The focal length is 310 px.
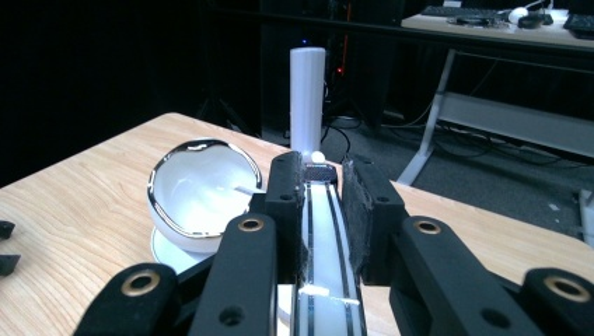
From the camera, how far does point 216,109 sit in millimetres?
1531

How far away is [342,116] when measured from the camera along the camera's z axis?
6.801 feet

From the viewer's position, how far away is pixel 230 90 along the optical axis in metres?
1.58

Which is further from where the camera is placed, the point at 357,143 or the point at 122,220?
the point at 357,143

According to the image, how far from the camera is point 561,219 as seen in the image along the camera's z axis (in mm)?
1289

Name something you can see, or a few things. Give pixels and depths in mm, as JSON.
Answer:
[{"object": "spoon", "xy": [325, 237], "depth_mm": 87}]

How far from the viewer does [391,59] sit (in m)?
1.44

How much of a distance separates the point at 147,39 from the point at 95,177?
2.799 feet

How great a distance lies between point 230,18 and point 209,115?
1.654 feet

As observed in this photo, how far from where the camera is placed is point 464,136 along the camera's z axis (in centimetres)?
186.5

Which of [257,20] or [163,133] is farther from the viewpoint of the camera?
[257,20]

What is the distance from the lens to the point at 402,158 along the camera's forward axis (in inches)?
65.97

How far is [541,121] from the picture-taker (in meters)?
1.30

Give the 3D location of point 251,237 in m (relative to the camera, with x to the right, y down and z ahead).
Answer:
(-0.010, 0.015, 0.068)

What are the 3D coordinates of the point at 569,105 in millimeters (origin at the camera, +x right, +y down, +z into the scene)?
(1325, -306, 1461)

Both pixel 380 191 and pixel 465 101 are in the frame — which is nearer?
pixel 380 191

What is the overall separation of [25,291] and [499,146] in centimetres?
209.1

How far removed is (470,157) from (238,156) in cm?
166.9
